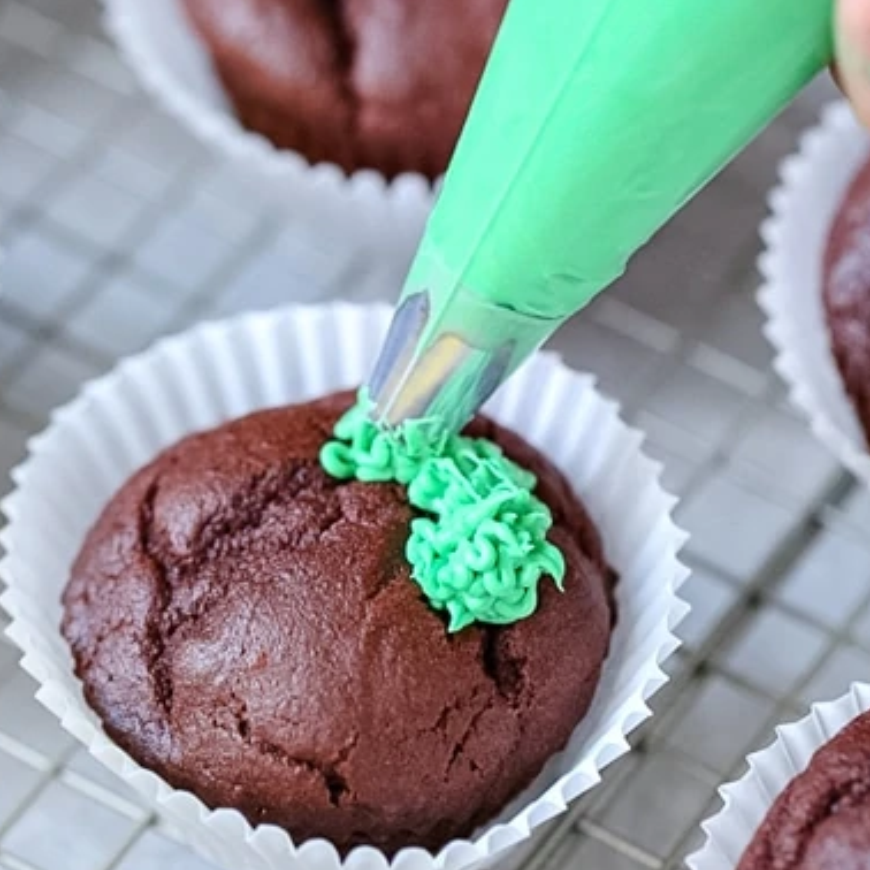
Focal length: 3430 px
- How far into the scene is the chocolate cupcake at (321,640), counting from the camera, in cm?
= 33.2
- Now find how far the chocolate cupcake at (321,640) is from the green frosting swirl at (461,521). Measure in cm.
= 1.8
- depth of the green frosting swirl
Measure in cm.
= 33.5
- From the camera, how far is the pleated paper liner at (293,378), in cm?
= 37.8
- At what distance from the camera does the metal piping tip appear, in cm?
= 32.7
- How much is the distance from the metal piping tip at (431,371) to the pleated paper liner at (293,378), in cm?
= 5.3
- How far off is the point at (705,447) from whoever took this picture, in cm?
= 39.6
